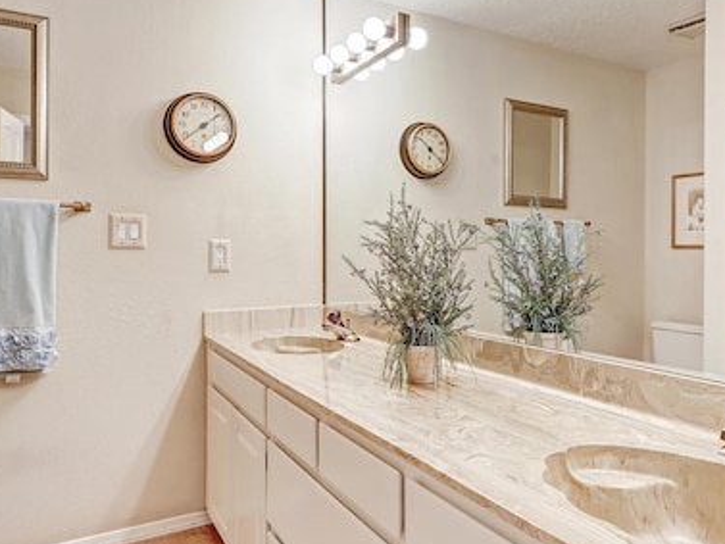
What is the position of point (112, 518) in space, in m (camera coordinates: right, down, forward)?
(-0.92, 0.92, 2.26)

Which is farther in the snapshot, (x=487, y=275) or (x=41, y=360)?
(x=41, y=360)

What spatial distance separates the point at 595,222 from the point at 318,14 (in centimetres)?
174

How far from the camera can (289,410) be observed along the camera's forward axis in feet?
4.76

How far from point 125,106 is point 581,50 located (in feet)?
5.45

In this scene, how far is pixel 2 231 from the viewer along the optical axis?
2.01 m

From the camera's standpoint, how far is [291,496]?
1428 millimetres

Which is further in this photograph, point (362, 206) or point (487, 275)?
point (362, 206)

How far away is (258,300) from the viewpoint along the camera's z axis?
2442mm

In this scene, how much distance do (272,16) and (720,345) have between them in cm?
214

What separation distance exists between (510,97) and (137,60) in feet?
4.78

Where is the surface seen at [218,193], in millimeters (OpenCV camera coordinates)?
(-566, -319, 2349)

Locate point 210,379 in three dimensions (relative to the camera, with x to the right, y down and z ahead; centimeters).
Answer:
(-58, 41, 229)

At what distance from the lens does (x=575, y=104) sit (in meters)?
1.33

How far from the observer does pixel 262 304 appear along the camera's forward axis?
8.03ft

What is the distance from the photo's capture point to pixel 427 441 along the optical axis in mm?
1003

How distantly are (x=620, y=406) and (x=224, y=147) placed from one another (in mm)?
1757

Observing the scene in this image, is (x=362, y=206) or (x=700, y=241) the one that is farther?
(x=362, y=206)

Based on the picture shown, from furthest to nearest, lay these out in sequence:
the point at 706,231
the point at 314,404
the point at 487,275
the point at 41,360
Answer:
the point at 41,360
the point at 487,275
the point at 314,404
the point at 706,231

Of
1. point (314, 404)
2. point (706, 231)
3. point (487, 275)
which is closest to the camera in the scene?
point (706, 231)

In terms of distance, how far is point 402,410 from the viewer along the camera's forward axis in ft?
4.02

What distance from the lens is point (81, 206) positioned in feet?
6.96

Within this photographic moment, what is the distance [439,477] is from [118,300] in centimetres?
172
